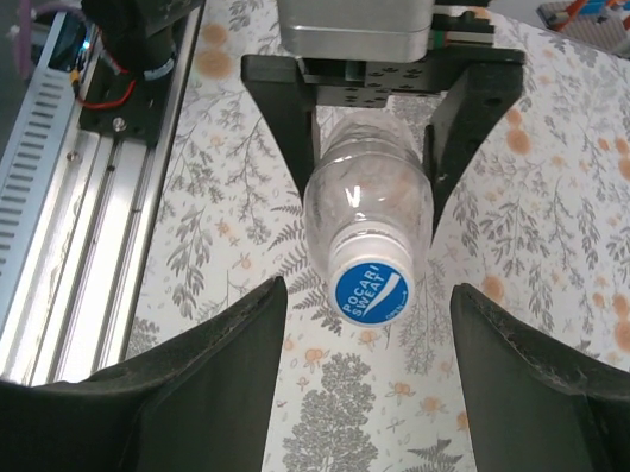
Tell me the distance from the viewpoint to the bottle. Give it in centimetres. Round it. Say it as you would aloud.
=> Eighteen centimetres
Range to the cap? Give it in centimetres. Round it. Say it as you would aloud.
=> Fifteen centimetres
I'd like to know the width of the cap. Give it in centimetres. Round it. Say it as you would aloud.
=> Three centimetres
